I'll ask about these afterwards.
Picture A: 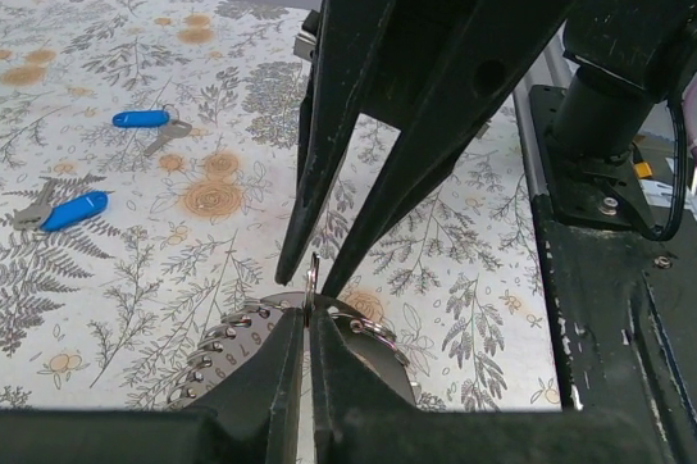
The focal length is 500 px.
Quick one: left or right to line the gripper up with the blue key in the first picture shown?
left

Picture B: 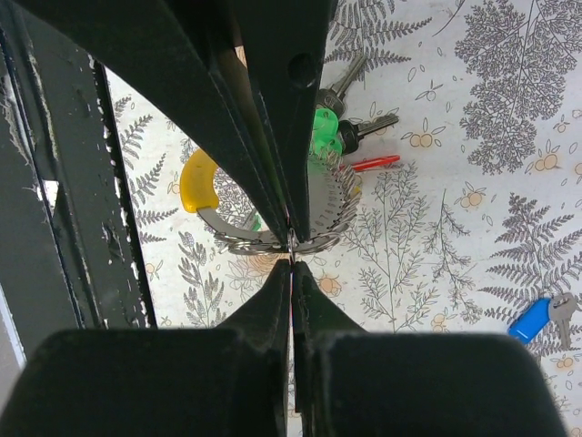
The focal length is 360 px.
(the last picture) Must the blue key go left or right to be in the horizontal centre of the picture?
left

